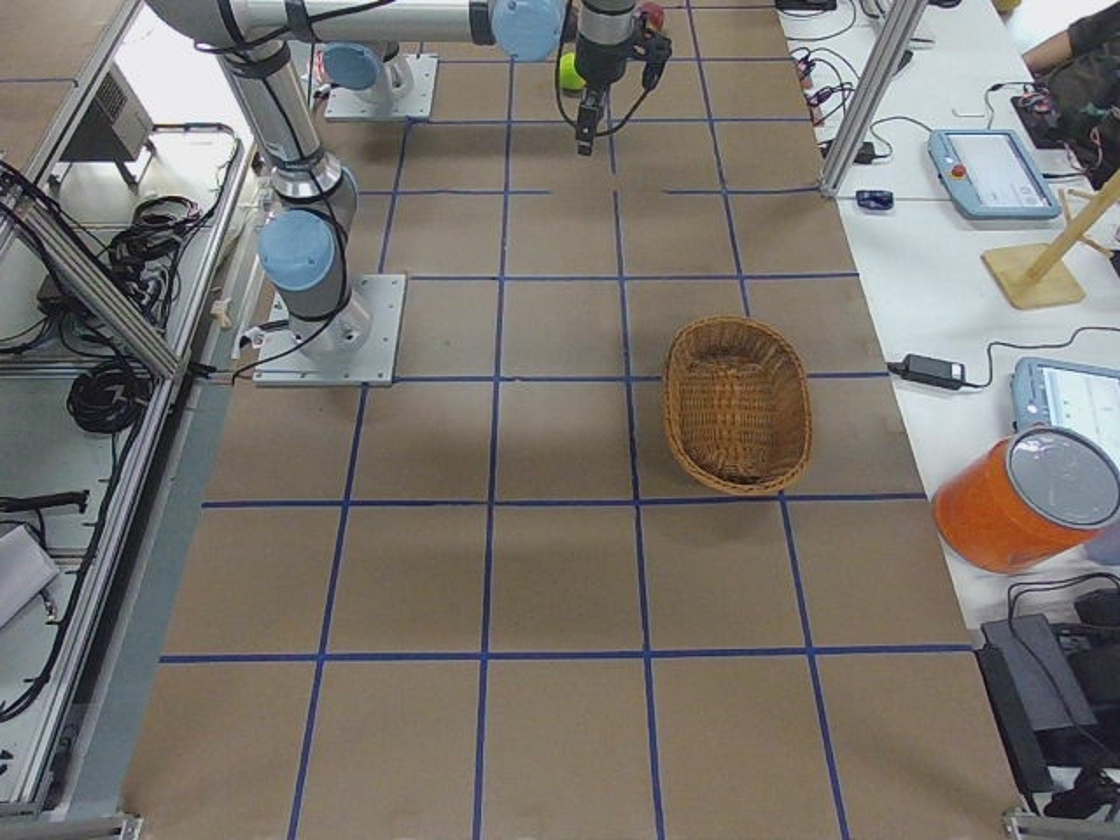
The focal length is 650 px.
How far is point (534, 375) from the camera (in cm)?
118.6
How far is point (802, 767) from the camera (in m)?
0.871
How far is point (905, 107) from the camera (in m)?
1.690
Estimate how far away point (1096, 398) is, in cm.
120.9
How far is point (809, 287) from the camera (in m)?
1.282
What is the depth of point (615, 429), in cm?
112.8
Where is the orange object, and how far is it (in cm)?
(1031, 497), 91.9 cm
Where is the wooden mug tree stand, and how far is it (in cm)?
(1033, 277), 137.0 cm
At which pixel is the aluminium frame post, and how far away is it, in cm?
(893, 42), 110.8 cm
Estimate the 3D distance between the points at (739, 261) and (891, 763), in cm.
90.2
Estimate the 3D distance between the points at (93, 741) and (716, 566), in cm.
165.6
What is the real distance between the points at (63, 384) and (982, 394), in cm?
240.8
